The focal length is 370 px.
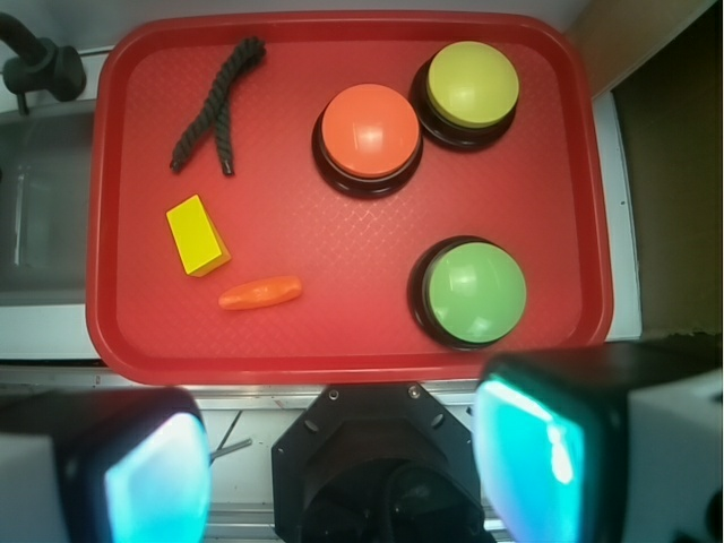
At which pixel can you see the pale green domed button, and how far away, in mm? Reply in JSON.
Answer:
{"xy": [474, 292], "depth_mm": 253}

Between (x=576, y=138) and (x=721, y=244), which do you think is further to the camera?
(x=576, y=138)

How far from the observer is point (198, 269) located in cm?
27.5

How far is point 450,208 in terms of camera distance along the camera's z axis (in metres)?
0.298

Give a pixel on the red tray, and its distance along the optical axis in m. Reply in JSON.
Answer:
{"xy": [341, 351], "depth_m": 0.286}

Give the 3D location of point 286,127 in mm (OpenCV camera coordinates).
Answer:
(-46, -122, 301)

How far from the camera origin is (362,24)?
300mm

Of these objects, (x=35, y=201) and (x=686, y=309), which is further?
(x=35, y=201)

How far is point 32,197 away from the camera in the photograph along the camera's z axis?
31.3 centimetres

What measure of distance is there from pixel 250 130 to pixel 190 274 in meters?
0.126

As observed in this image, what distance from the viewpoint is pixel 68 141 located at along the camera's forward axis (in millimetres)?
311

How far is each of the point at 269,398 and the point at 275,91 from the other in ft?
0.812

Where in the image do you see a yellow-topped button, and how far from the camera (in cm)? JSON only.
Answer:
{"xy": [472, 85], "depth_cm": 27.1}

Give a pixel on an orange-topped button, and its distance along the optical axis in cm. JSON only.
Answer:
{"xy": [369, 135], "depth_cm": 26.5}

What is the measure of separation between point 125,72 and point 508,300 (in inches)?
14.00

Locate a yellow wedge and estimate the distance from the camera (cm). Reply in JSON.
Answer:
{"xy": [197, 235], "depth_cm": 27.8}

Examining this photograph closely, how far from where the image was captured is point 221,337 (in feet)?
0.936

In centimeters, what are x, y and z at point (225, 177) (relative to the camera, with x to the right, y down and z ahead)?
(-9.4, -8.0, 29.6)

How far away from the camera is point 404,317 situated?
0.949 ft

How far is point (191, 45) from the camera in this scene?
30.6 centimetres

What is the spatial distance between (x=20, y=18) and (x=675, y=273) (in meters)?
0.573
